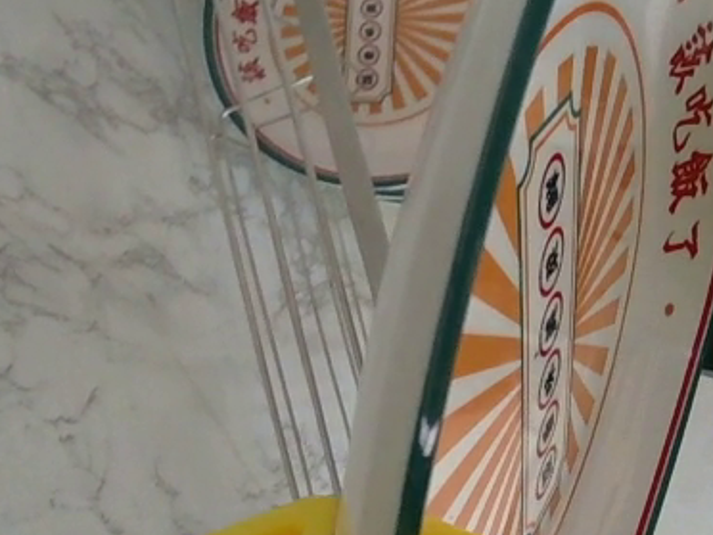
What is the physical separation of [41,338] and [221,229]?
0.494 ft

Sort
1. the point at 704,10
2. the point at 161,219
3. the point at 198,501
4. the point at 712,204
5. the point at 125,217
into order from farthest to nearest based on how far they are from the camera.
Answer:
the point at 161,219 → the point at 125,217 → the point at 198,501 → the point at 712,204 → the point at 704,10

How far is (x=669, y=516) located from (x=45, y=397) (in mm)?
665

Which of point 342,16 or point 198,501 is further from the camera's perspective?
point 342,16

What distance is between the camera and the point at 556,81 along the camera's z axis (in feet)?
0.389

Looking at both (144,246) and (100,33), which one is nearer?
(144,246)

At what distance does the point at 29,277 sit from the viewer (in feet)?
0.934

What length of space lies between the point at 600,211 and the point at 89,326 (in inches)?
8.73

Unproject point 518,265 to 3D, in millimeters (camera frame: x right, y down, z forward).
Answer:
(27, 0, 124)

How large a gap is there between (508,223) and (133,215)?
268 mm

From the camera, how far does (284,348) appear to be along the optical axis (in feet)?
1.434

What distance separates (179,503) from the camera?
1.032 ft

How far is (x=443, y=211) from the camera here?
0.193 ft

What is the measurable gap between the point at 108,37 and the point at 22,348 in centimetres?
18.2

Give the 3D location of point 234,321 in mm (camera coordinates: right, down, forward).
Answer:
(-65, 29, 398)

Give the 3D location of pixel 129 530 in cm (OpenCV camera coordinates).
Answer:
(-8.8, 10.2, 28.5)

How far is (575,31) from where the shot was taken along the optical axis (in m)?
0.120

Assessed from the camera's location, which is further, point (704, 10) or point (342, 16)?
point (342, 16)

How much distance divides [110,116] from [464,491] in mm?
294

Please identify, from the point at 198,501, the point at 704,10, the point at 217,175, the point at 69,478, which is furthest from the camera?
the point at 217,175

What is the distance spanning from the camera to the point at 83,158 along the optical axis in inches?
13.21

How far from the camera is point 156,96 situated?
40.3 centimetres

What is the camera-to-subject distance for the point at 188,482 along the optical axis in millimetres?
325
